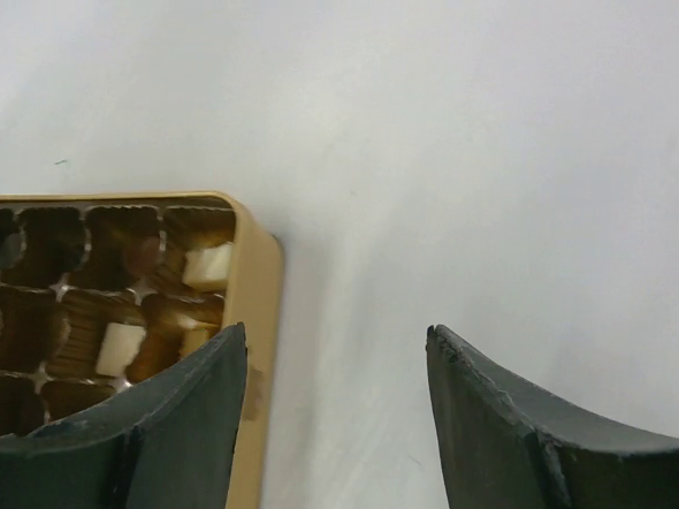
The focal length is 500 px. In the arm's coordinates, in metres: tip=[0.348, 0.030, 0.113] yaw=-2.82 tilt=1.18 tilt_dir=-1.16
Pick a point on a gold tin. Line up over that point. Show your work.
Gold tin: at (53, 265)
Where the gripper would land: (381, 369)
Error right in the picture ≈ -0.166 m
Error up in the picture ≈ 0.053 m
Picture right, in the arm's axes = (cos(yaw), sin(yaw)) = (cos(-2.82), sin(-2.82)) = (-0.949, -0.316)
Picture up, in the arm's axes = (-sin(yaw), cos(yaw)) = (0.316, -0.949)
Move = error right × picture right + error up × picture up = -0.166 × (-0.949, -0.316) + 0.053 × (0.316, -0.949) = (0.174, 0.002) m
Goal = tip + move = (0.348, 0.030) + (0.174, 0.002) = (0.522, 0.032) m
Length of the move = √(0.174² + 0.002²) = 0.174 m
Lined up before moving (within 0.02 m)? 0.174 ≥ 0.02, so no
